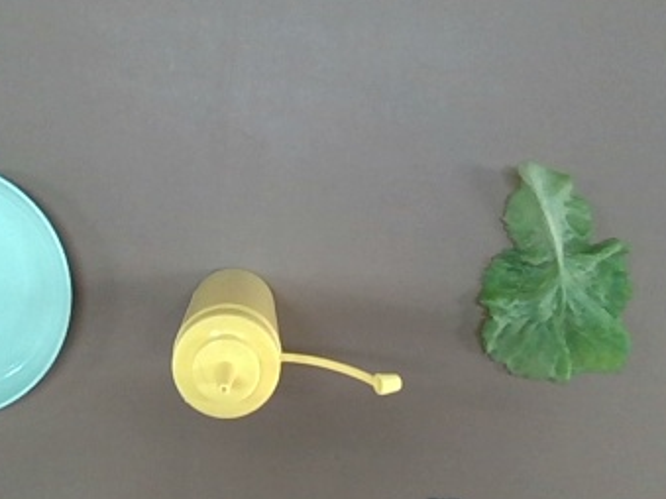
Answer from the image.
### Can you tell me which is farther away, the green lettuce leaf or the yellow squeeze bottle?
Of the green lettuce leaf and the yellow squeeze bottle, the more remote from the camera is the green lettuce leaf.

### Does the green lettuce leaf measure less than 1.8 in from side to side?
no

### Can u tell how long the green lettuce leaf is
Along its longest axis, the green lettuce leaf measures 6.3 in.

